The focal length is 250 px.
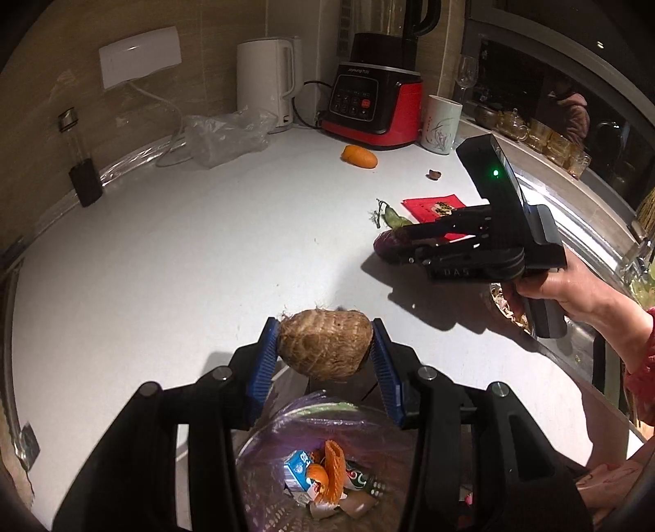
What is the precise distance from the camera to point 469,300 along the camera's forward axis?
23.5 cm

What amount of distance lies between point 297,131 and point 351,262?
46.1 cm

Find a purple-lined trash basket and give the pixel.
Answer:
(283,430)

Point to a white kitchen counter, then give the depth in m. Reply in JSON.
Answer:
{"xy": [164, 254], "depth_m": 0.260}

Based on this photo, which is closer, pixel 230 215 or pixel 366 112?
pixel 230 215

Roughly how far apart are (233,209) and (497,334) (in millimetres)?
353

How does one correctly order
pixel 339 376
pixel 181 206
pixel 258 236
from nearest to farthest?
pixel 339 376 < pixel 258 236 < pixel 181 206

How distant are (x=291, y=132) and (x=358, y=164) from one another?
25.2cm

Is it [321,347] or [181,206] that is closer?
[321,347]

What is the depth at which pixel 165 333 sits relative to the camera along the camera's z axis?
0.633 ft

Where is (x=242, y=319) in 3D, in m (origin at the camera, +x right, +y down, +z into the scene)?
(-0.071, 0.047, 0.211)

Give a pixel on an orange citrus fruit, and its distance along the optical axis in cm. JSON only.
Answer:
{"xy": [360, 156], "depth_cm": 42.1}

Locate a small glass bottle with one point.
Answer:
(76,139)

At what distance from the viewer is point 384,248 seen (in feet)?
0.861

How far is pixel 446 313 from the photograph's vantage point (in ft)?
0.736

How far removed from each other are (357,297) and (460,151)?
0.156 m

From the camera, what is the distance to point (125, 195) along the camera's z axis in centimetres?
36.2

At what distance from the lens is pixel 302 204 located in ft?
1.096

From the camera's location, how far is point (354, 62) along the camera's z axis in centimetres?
42.3

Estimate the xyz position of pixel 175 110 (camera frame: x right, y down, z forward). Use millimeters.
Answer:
(-363, -383, 452)

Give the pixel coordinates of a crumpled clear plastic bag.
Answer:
[225, 137]

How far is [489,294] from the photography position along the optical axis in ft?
0.761

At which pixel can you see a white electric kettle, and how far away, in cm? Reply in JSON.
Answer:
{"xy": [268, 78], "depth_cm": 45.2}
